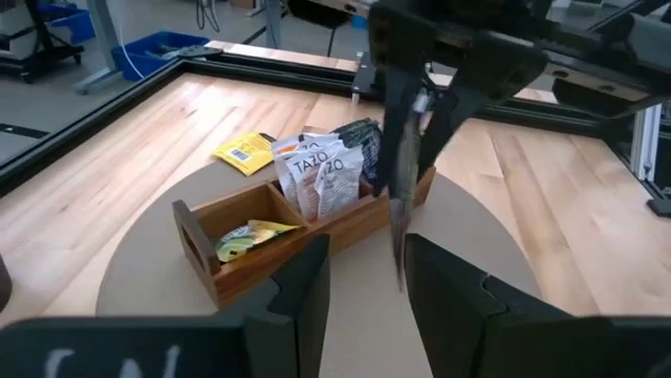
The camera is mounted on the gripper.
**Question:** At what distance from the camera does point (216,255) appear?
**Answer:** About 8.9 in

**Question:** Quick one: depth of point (137,138)?
**Answer:** About 17.0 in

**Question:** camera to point (438,307) distance pls
**Answer:** About 3.1 in

**Question:** Are the camera and point (534,216) separated by more than 20 in? Answer yes or no.
**Answer:** No

**Question:** Point (238,303) nearer to the lens than point (642,86)? Answer yes or no.
**Answer:** Yes

**Question:** For this image, is point (159,275) less than 5.2 in away from the camera? Answer yes or no.
**Answer:** No

